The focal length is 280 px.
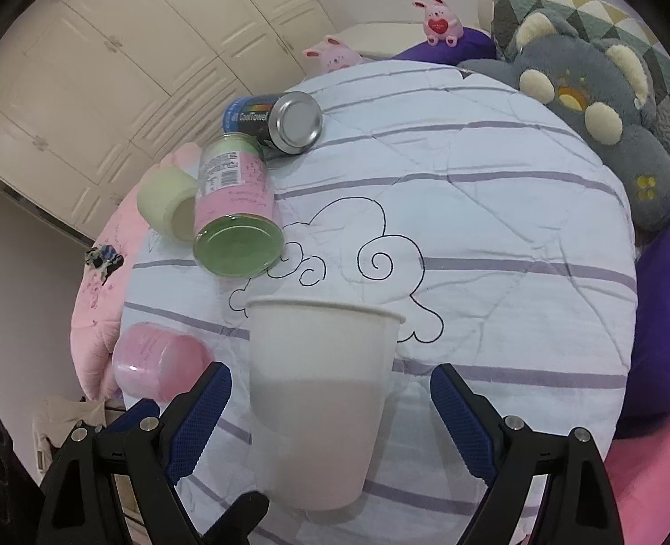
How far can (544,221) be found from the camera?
12.9 cm

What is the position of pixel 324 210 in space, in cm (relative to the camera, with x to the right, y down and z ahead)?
(-0.8, -4.7, 20.9)

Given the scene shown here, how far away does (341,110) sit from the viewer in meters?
0.265

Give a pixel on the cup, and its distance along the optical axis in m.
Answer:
(321, 398), 0.091 m

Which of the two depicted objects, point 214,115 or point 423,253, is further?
point 214,115

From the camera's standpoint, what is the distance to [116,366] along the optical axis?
160 millimetres

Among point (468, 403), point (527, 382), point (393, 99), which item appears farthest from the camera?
point (393, 99)

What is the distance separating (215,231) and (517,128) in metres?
0.239

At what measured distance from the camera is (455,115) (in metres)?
0.195

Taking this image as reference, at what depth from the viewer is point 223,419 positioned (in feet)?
0.540

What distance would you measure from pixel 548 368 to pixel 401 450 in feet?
0.276

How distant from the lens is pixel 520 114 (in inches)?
6.61

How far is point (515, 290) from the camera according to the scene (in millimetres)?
124

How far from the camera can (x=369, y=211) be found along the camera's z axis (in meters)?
0.189

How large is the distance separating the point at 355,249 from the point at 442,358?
0.088m

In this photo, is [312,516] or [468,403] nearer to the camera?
[468,403]

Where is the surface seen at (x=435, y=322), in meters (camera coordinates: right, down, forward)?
(0.053, 0.025, 0.138)

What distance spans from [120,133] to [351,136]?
1873 millimetres
